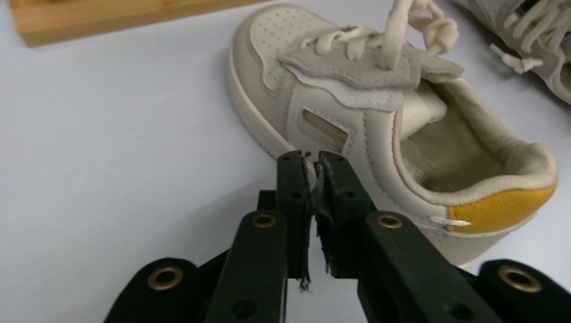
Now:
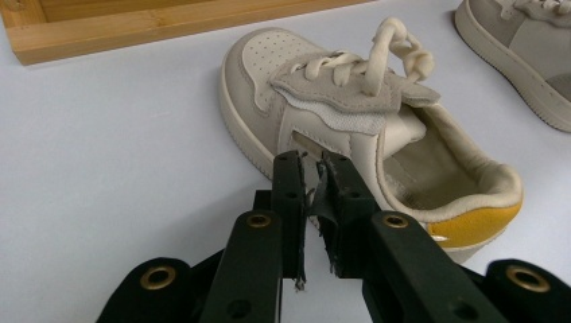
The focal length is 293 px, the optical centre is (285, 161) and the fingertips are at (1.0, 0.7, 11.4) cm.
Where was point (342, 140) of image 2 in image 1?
[355, 118]
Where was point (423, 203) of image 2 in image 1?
[442, 188]
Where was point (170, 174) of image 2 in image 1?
[177, 159]
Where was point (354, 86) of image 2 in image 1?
[369, 60]
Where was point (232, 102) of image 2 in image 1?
[240, 83]
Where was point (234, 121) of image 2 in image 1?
[242, 102]
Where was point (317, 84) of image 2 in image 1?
[328, 59]
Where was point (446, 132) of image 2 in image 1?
[469, 111]
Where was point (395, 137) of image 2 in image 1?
[412, 117]
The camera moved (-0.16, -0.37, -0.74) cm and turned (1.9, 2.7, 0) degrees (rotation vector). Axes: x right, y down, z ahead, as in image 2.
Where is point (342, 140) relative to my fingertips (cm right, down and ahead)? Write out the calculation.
Same point in image 1: (355, 118)
Lens distortion: small
Corrected for the turn = (355, 118) rotated by (-1.9, -2.7, 0) degrees = (340, 128)
Parallax in y = 128 − 140 = -12 px
Pixels from centre = 128 − 161 = -33 px
Depth = (focal length × move down − pixels from centre × move ahead) ÷ parallax = (293 × (-0.37) − (-33) × (-0.74)) ÷ (-12) = (-108.41 − 24.42) ÷ (-12) = -132.83 ÷ (-12) = 11.1 cm
Right of the camera = (x − centre x) × depth ÷ focal length = (342 − 285) × 11.1 ÷ 293 = 2.2 cm
Down from the camera = (y − centre y) × depth ÷ focal length = (140 − 161) × 11.1 ÷ 293 = -0.8 cm
Offset = (right, down, depth) − fingertips = (2.2, -0.8, 11.1) − (1.0, 0.7, 11.4) = (1.2, -1.5, -0.3) cm
Between the fingers? maybe
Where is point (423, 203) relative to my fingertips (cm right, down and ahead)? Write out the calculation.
Same point in image 1: (442, 188)
Lens distortion: small
Corrected for the turn = (442, 188) rotated by (-1.9, -2.7, 0) degrees = (425, 197)
Parallax in y = 197 − 203 = -6 px, too small to triangulate
Estimated depth ≈ 15.0 cm
Right of the camera = (x − centre x) × depth ÷ focal length = (423 − 285) × 15.0 ÷ 293 = 7.1 cm
Down from the camera = (y − centre y) × depth ÷ focal length = (203 − 161) × 15.0 ÷ 293 = 2.2 cm
Offset = (right, down, depth) − fingertips = (7.1, 2.2, 15.0) − (1.0, 0.7, 11.4) = (6.1, 1.5, 3.6) cm
Between the fingers? no
